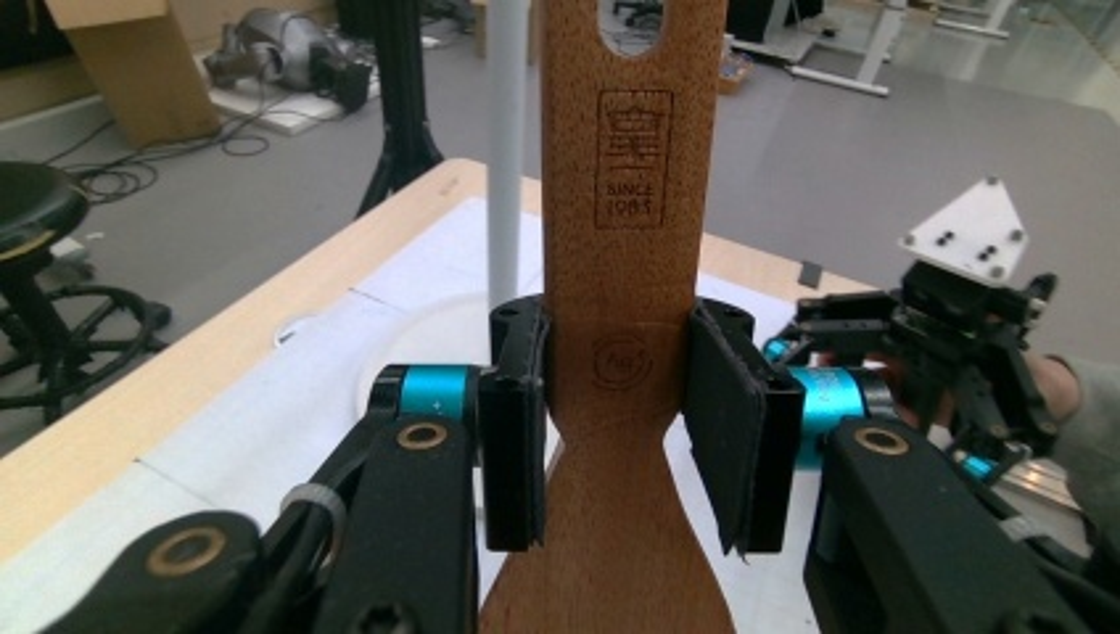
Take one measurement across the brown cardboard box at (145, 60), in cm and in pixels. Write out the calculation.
Actual span ≈ 27.3 cm
Edges: (96, 82), (183, 44)
Span in the image = sqrt((183 - 96)^2 + (82 - 44)^2) = 95 px
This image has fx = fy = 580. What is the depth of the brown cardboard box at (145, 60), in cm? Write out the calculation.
Distance = focal length * actual span / span in the image = 580 * 27.3 / 95 = 166.7 cm
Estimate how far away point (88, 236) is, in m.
1.532
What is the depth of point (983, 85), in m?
3.131
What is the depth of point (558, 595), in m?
0.104
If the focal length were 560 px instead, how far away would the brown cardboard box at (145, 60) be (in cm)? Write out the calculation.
Distance = focal length * actual span / span in the image = 560 * 27.3 / 95 = 160.9 cm
